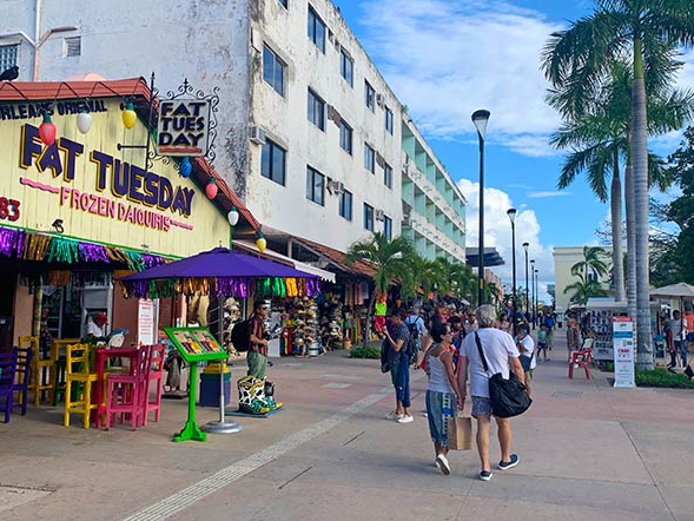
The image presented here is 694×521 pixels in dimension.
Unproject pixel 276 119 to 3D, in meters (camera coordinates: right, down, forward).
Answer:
(-2.14, -4.25, 21.25)

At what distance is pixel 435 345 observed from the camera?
7.82 meters

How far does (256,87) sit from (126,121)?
9.70 metres

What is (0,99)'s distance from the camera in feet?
26.3

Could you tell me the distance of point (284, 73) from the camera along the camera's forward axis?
73.0 feet

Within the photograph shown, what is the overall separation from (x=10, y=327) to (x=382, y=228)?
24712mm

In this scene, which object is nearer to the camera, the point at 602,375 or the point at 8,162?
the point at 8,162

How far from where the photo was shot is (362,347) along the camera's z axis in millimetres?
23087

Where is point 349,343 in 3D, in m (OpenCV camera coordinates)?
(0.08, 3.22, 27.37)

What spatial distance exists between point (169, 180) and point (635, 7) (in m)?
12.2

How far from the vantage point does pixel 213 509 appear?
19.2 feet

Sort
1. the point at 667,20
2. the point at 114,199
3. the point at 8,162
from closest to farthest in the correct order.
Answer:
the point at 8,162 < the point at 114,199 < the point at 667,20

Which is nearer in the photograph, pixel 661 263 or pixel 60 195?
pixel 60 195

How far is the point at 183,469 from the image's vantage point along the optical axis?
7.21m

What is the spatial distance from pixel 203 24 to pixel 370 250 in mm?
8817

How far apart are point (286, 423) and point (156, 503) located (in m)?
4.13

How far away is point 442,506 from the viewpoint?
6.08 metres

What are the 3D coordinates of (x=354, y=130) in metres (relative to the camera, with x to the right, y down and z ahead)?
(0.30, -5.66, 30.72)

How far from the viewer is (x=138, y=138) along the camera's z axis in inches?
447

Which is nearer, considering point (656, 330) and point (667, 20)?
point (667, 20)

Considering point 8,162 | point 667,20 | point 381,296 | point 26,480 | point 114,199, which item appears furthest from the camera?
point 381,296

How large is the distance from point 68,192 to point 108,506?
527 centimetres

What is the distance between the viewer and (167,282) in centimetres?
937
